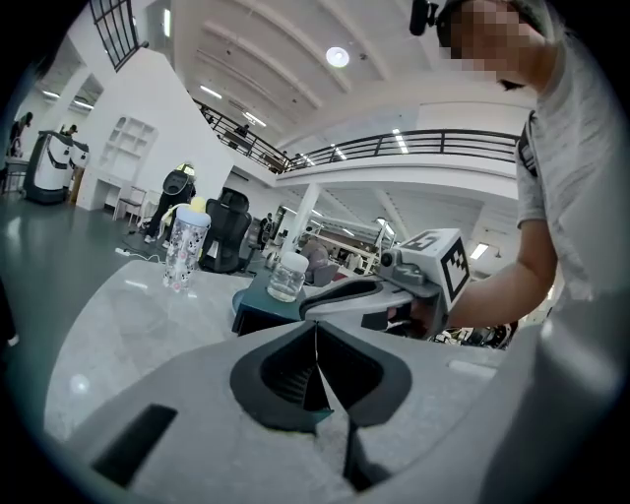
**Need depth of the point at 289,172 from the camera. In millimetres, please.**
The depth is 4523 millimetres.

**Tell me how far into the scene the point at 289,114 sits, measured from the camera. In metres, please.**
It's 4.824 metres away.

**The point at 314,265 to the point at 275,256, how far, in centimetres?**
Straight line: 155.9 centimetres.

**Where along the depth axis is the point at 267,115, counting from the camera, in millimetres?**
Somewhere near 4643 millimetres.

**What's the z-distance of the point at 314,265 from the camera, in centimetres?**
It's roughly 213.1 centimetres from the lens.

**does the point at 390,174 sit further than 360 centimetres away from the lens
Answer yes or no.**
No

